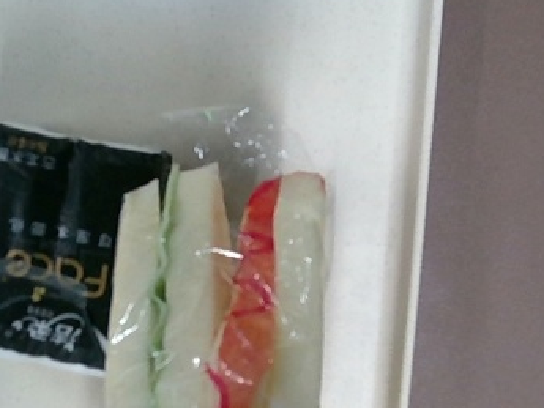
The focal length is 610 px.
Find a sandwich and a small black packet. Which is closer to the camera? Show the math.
Sandwich: at (215, 367), depth ≈ 13.0 cm
Small black packet: at (44, 292), depth ≈ 18.6 cm
Depths: 13.0 < 18.6
Answer: sandwich
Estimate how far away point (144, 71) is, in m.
0.207
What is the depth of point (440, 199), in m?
0.215
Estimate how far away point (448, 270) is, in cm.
21.8
